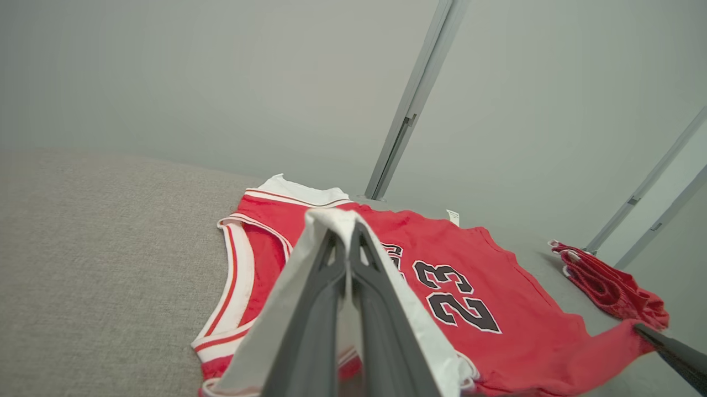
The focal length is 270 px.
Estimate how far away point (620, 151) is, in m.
0.912
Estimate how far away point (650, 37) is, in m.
0.712
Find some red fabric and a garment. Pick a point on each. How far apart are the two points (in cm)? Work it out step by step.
Red fabric: pixel (607, 284), depth ≈ 41.7 cm
Garment: pixel (526, 345), depth ≈ 27.3 cm
Difference in the image plane ≈ 22.6 cm
Depth difference = 41.7 - 27.3 = 14.4 cm
Distance = √(difference in the image plane² + depth difference²) = √(22.6² + 14.4²) = 26.8 cm
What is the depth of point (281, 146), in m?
0.701
